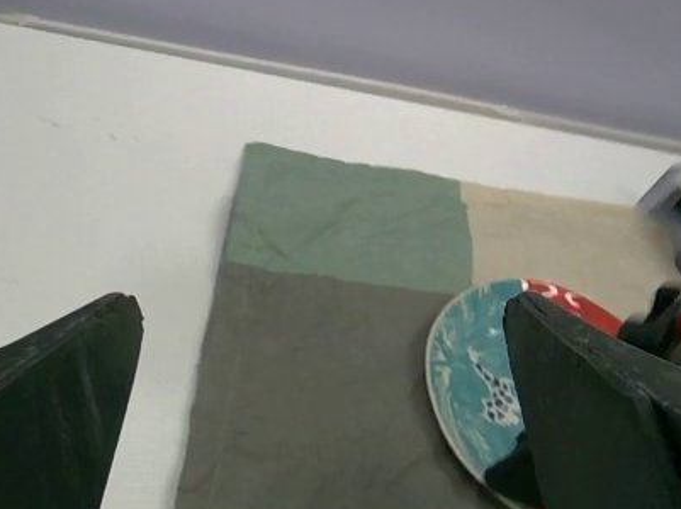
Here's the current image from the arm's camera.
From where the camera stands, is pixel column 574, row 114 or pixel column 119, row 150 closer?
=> Pixel column 119, row 150
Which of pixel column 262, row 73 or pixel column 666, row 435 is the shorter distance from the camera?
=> Pixel column 666, row 435
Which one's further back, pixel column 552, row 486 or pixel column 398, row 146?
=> Pixel column 398, row 146
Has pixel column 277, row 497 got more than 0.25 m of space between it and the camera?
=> Yes
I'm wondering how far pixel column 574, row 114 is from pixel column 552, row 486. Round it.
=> About 0.75 m
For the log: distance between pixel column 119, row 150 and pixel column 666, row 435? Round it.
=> About 0.57 m
